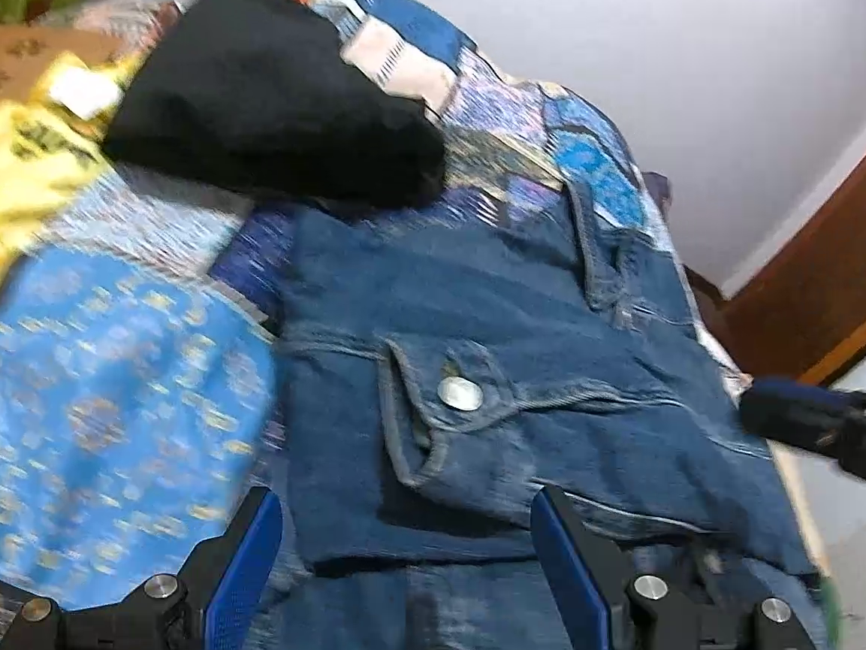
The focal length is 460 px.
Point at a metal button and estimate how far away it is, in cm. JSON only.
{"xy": [459, 394], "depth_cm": 22.2}
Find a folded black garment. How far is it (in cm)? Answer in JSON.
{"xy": [271, 104], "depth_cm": 26.0}
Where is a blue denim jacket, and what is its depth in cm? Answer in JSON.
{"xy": [481, 360], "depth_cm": 24.2}
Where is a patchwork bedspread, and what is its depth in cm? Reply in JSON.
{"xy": [91, 420], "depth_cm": 19.2}
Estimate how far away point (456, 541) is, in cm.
18.3
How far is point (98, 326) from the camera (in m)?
0.204
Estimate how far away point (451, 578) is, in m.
0.174
